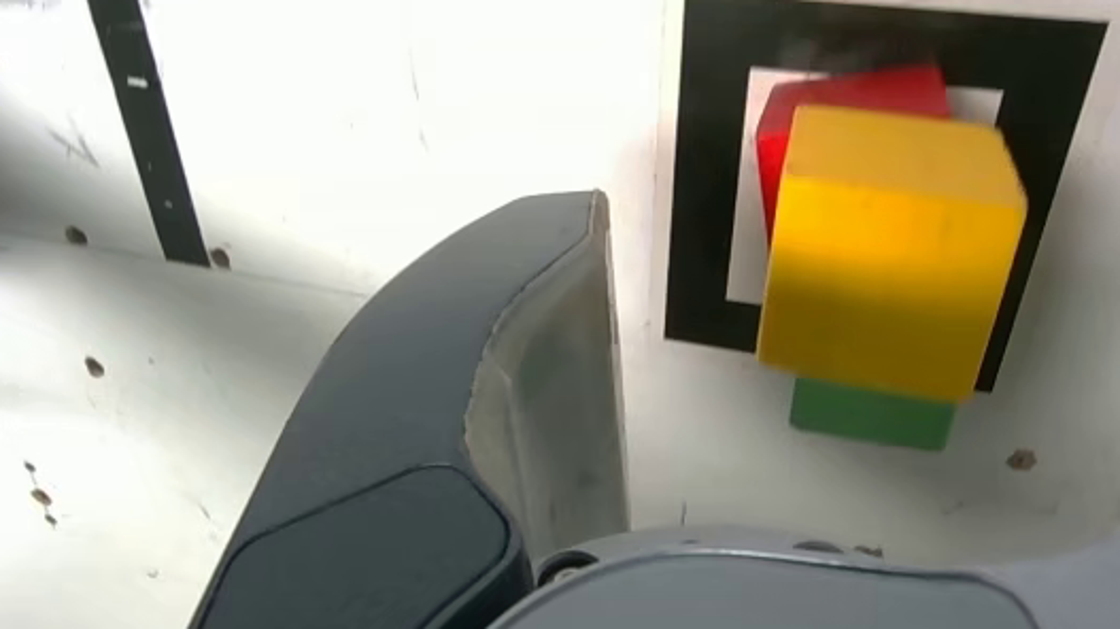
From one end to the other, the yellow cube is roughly fifty-five millimetres.
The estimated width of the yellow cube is thirty-nine millimetres.
